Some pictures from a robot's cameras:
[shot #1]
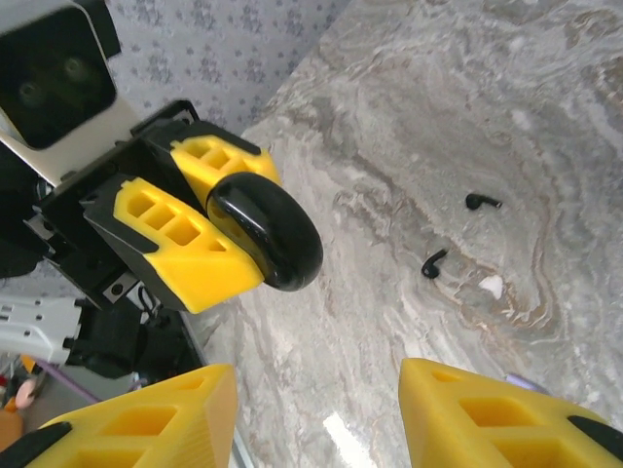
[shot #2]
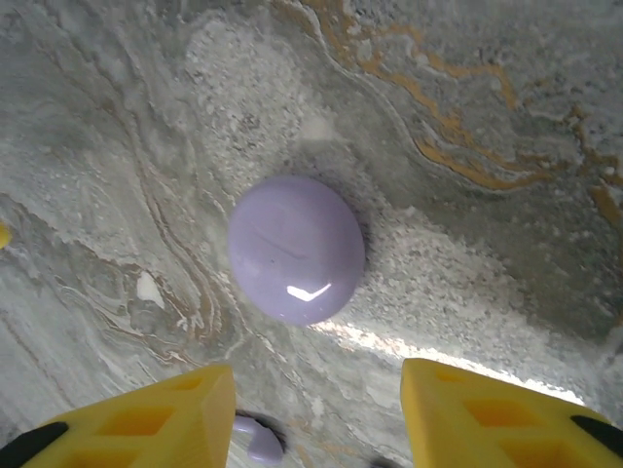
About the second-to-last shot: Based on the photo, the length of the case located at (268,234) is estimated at 4.6 cm.
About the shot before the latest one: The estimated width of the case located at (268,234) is 2.5 cm.
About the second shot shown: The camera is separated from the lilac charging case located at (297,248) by 11.3 cm.
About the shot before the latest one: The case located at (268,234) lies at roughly 12.4 cm from the camera.
